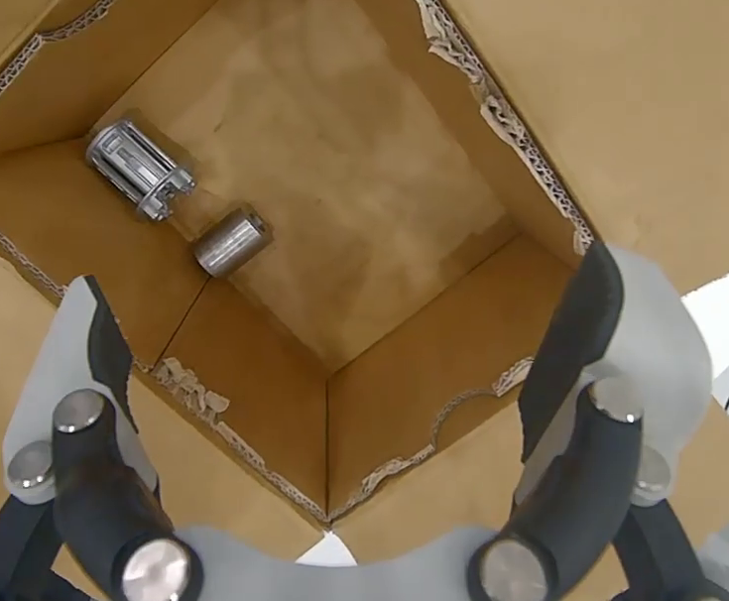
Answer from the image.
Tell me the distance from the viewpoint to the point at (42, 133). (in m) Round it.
0.28 metres
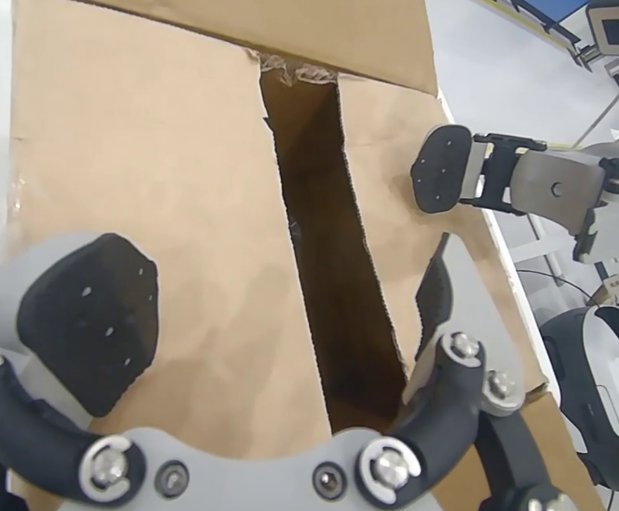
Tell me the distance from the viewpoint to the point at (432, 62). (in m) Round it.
0.32 metres
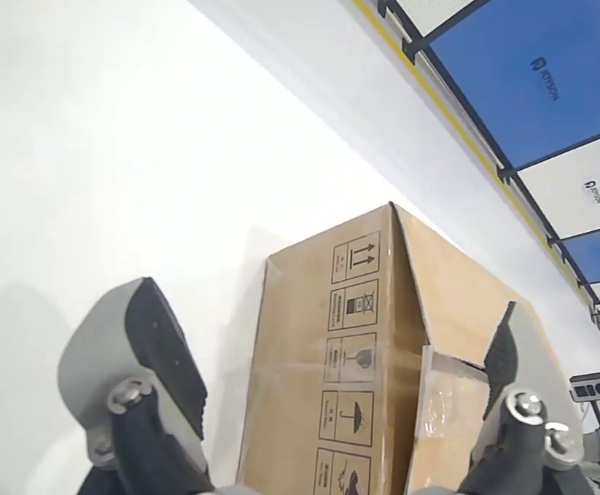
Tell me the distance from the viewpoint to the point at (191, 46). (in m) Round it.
0.39 metres
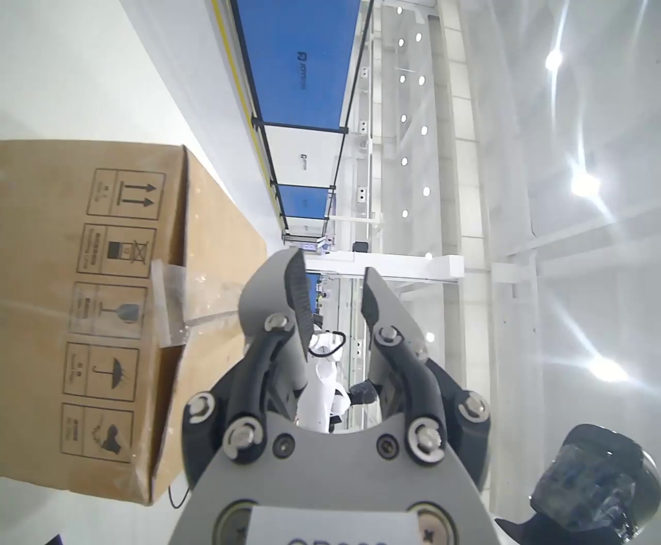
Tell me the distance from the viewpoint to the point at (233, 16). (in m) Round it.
1.88 metres
